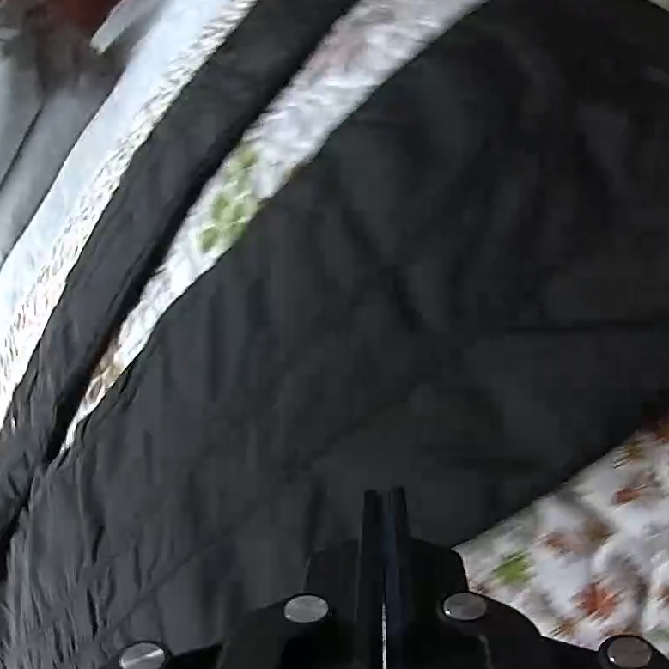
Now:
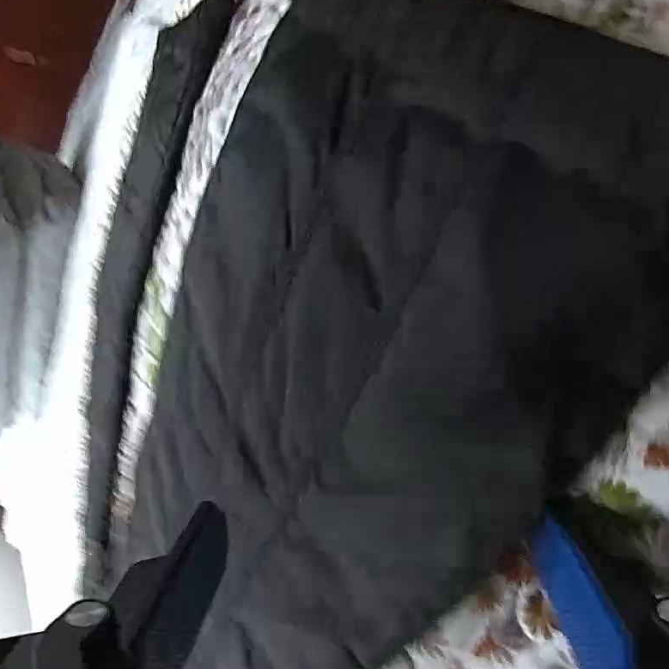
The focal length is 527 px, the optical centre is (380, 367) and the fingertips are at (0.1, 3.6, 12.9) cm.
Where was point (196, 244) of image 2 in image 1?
[359, 122]
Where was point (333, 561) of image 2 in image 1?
[492, 398]
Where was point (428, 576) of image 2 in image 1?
[608, 409]
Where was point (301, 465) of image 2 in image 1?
[485, 312]
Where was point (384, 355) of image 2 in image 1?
[614, 237]
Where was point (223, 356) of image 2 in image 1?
[396, 215]
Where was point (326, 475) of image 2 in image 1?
[521, 319]
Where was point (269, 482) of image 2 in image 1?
[431, 325]
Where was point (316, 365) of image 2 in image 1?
[529, 233]
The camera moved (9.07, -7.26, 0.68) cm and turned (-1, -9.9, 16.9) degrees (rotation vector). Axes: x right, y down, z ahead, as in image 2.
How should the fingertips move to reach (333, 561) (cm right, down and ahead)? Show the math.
Match in image 1: (492, 398)
Lens distortion: small
With the camera's turn undone = (492, 398) rotated by (1, 9.9, -16.9) degrees = (594, 341)
Shift in x = 594 − 333 = 261 px
Pixels from centre = 594 − 380 = 214 px
Depth = (focal length × move right − pixels from centre × move ahead) ÷ shift = (527 × 9.07 − 214 × 0.68) ÷ 261 = (4779.89 − 145.52) ÷ 261 = 4634.37 ÷ 261 = 17.8 cm
Right of the camera ≈ -1.6 cm
Down from the camera ≈ 6.8 cm
Offset = (right, down, depth) − fingertips = (-1.6, 6.8, 17.8) − (0.1, 3.6, 12.9) = (-1.7, 3.2, 4.9) cm
Between the fingers? no
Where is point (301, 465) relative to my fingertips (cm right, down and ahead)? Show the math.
Match in image 1: (485, 312)
Lens distortion: small
With the camera's turn undone = (485, 312) rotated by (1, 9.9, -16.9) degrees = (560, 257)
Shift in x = 560 − 301 = 259 px
Pixels from centre = 560 − 380 = 180 px
Depth = (focal length × move right − pixels from centre × move ahead) ÷ shift = (527 × 9.07 − 180 × 0.68) ÷ 259 = (4779.89 − 122.4) ÷ 259 = 4657.49 ÷ 259 = 18.0 cm
Right of the camera = (x − centre x) × depth ÷ focal length = (301 − 380) × 18.0 ÷ 527 = -2.7 cm
Down from the camera = (y − centre y) × depth ÷ focal length = (465 − 367) × 18.0 ÷ 527 = 3.3 cm
Offset = (right, down, depth) − fingertips = (-2.7, 3.3, 18.0) − (0.1, 3.6, 12.9) = (-2.8, -0.3, 5.1) cm
Between the fingers? no
